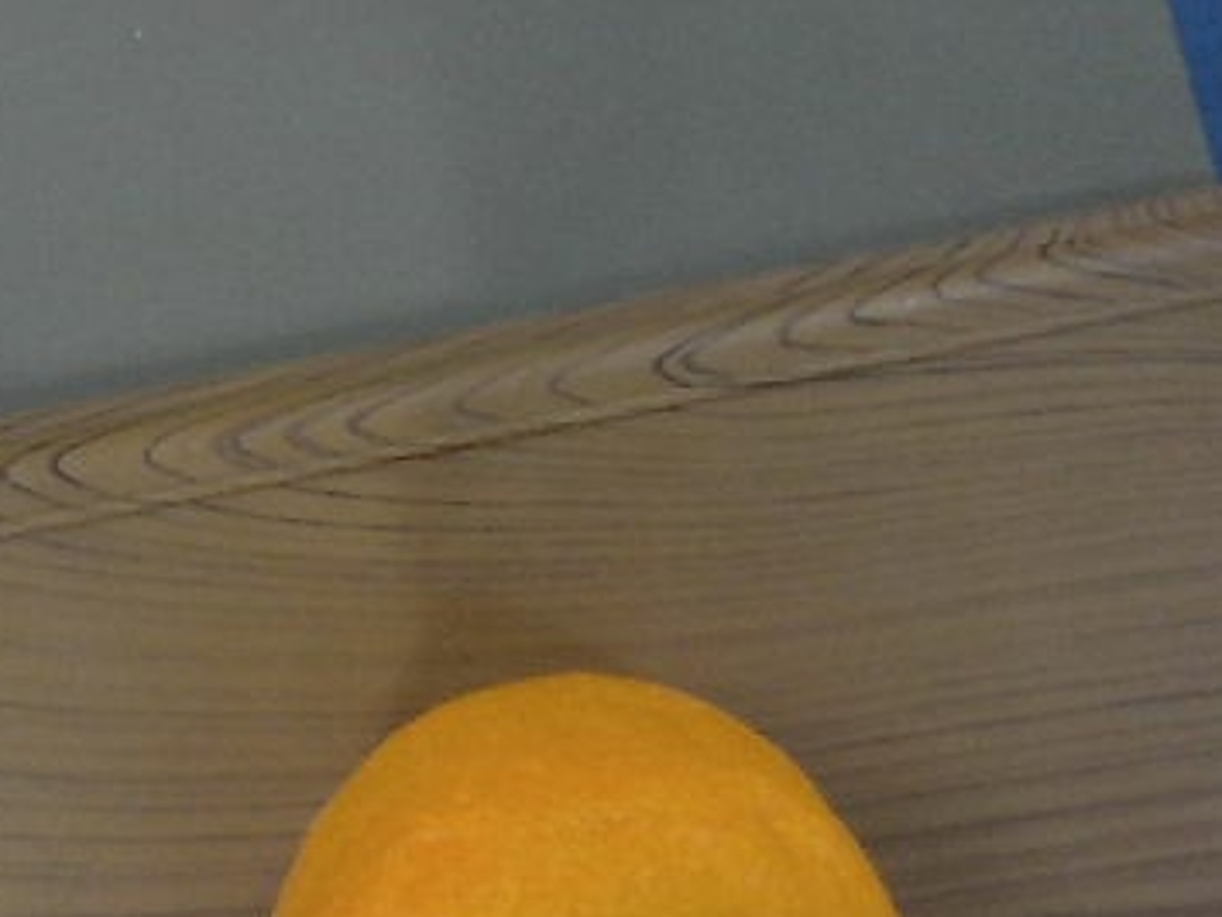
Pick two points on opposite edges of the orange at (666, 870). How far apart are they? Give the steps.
Physical size ≈ 6.3 cm
Edge pixels: (293, 870), (873, 870)
Size in pixels = 873 - 293 = 580 px
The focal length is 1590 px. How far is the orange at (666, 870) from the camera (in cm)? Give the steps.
Distance = focal length · physical size / size in pixels = 1590 · 6.3 / 580 = 17.3 cm
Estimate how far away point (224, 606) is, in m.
0.204
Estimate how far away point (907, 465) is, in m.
0.213
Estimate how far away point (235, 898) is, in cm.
20.2
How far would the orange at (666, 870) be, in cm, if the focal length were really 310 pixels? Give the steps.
Distance = focal length · physical size / size in pixels = 310 · 6.3 / 580 = 3.4 cm
